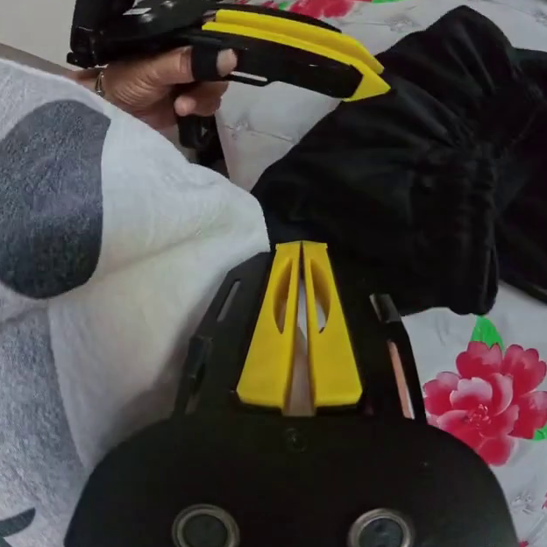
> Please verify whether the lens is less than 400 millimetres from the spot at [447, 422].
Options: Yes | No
Yes
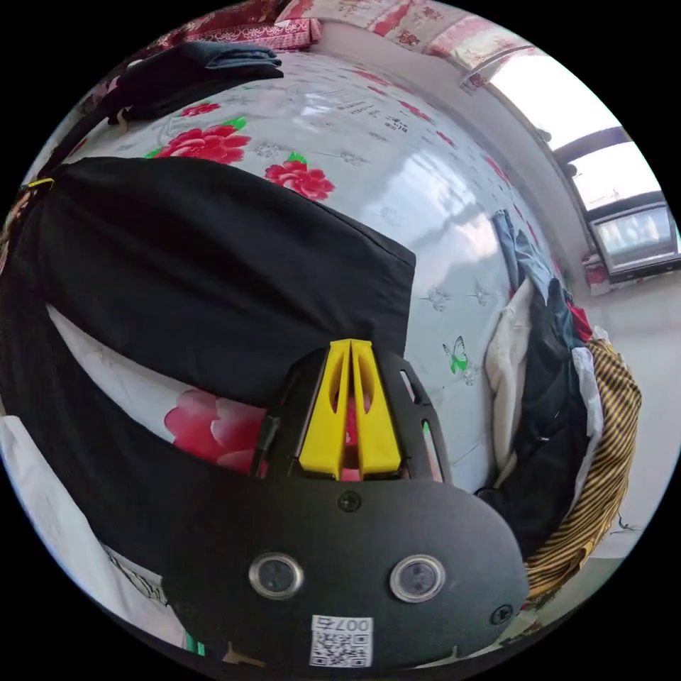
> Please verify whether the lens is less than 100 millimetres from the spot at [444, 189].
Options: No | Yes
No
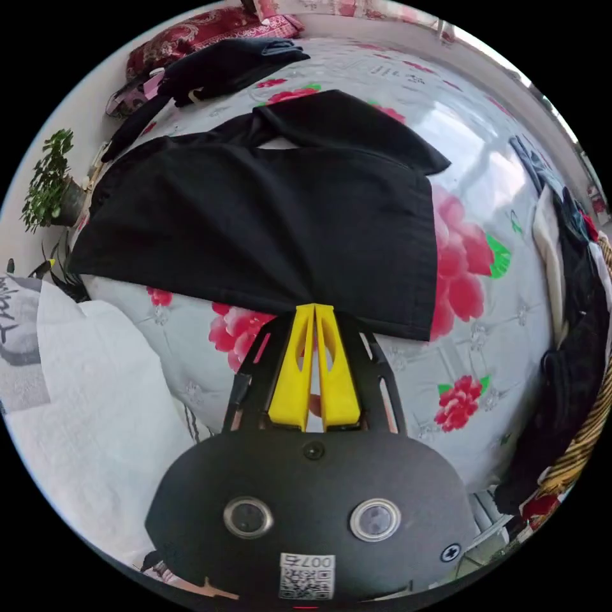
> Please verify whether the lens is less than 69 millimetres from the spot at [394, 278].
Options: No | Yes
No
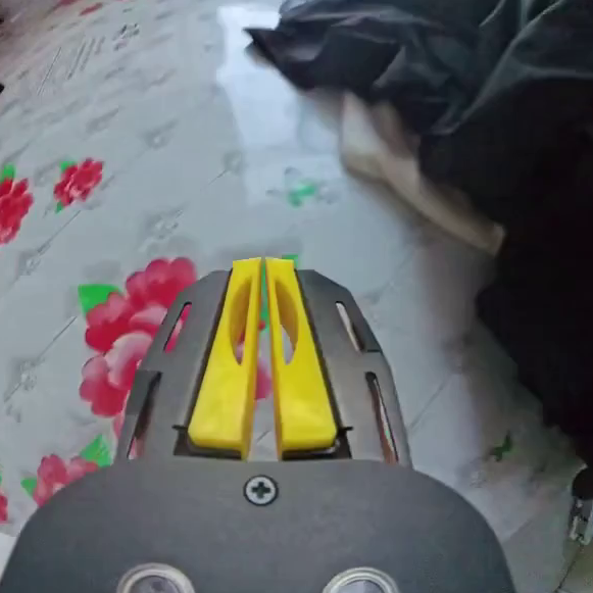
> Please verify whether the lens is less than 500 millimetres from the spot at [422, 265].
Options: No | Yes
Yes
